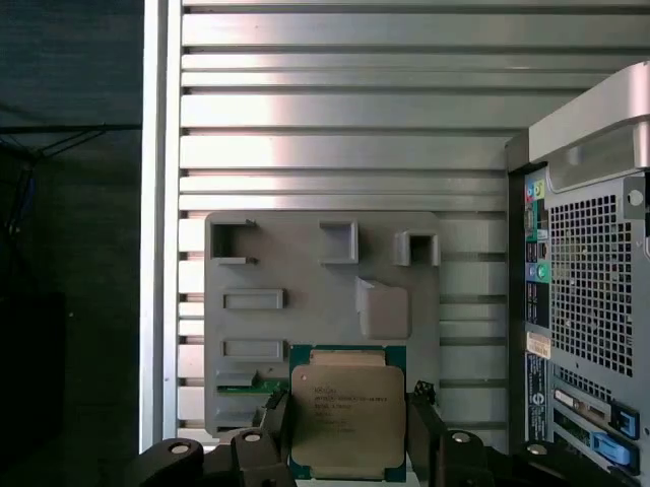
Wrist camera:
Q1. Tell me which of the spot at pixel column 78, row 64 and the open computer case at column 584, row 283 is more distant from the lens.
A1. The spot at pixel column 78, row 64 is deeper.

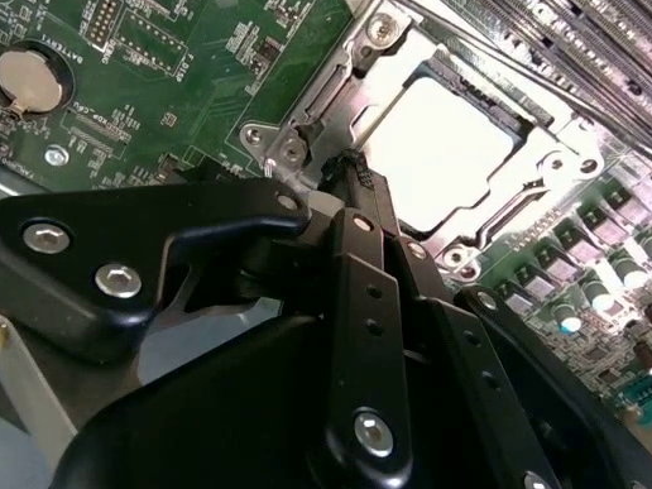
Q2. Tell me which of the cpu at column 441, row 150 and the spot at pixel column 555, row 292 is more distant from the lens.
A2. The spot at pixel column 555, row 292 is deeper.

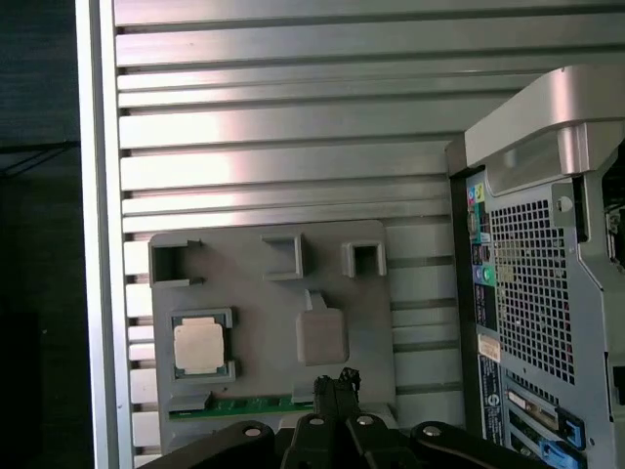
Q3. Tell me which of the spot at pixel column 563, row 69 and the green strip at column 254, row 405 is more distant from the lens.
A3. The green strip at column 254, row 405 is deeper.

